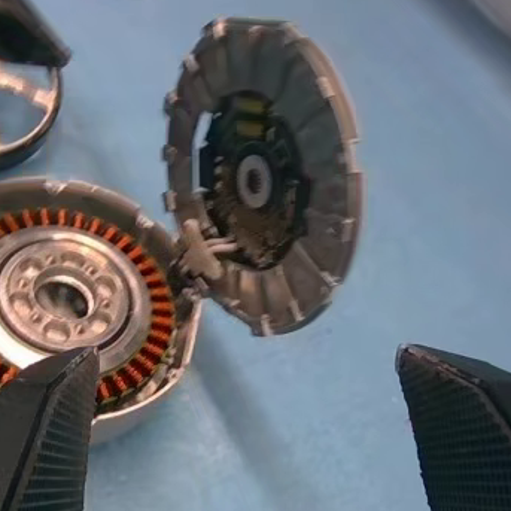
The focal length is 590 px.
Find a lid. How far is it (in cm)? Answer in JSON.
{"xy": [264, 198], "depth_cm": 18.2}
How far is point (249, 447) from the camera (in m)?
0.23
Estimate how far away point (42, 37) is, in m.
0.22
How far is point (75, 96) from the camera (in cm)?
30.1
